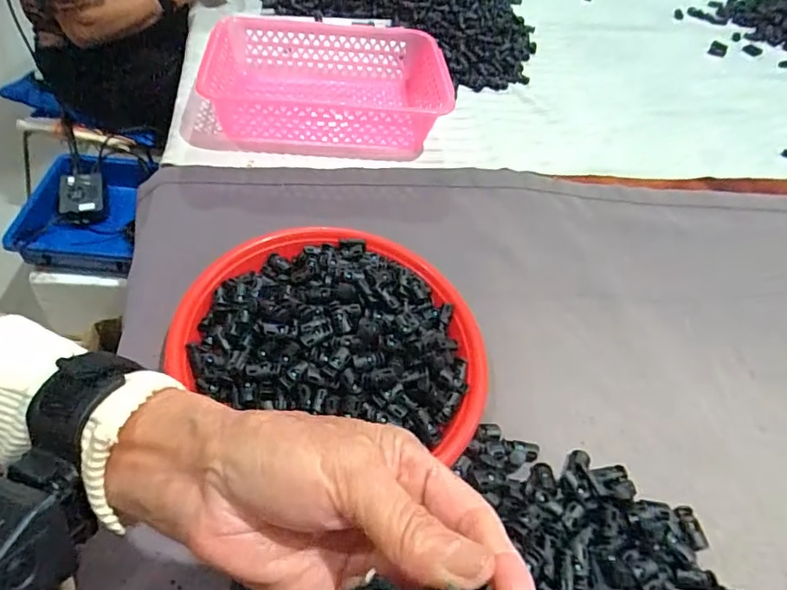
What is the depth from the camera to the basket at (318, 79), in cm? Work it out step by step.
Edges: (194, 81), (456, 99)
Real size across the line of sight ≈ 35.3 cm
Apparent size = sqrt((456 - 194)^2 + (99 - 81)^2) = 263 px
Focal length ≈ 520 px
Distance = focal length * real size / apparent size = 520 * 35.3 / 263 = 69.8 cm
